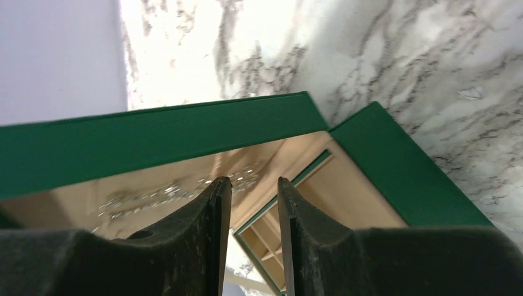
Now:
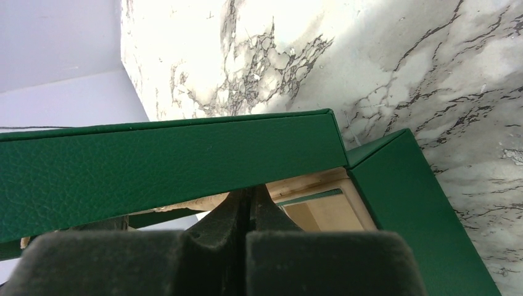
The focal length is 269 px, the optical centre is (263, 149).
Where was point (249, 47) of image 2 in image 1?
[242, 71]
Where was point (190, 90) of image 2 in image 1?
hidden
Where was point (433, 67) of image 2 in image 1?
[387, 43]
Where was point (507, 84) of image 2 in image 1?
[441, 40]
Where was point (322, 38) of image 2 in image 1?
[298, 46]
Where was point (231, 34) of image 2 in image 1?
[225, 65]
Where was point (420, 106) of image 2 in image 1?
[387, 77]
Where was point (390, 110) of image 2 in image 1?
[365, 88]
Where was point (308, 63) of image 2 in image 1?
[293, 70]
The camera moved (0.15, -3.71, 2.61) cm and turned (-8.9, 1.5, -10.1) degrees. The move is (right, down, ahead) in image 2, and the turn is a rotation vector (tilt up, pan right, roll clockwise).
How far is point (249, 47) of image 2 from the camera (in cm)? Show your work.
In image 1: (242, 71)
Lens distortion: small
With the camera's turn undone = (242, 71) rotated by (8.9, -1.5, 10.1) degrees = (252, 20)
Shift in y = 20 - 47 = -27 px
Pixels from centre = 20 - 149 = -129 px
Depth = (focal length × move down - pixels from centre × move ahead) / shift = (269 × (-3.71) - (-129) × 2.61) / (-27) = (-997.99 - (-336.69)) / (-27) = -661.3 / (-27) = 24.5 cm
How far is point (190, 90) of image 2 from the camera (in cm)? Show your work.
In image 1: hidden, so can't triangulate
Estimated depth ≈ 38.5 cm
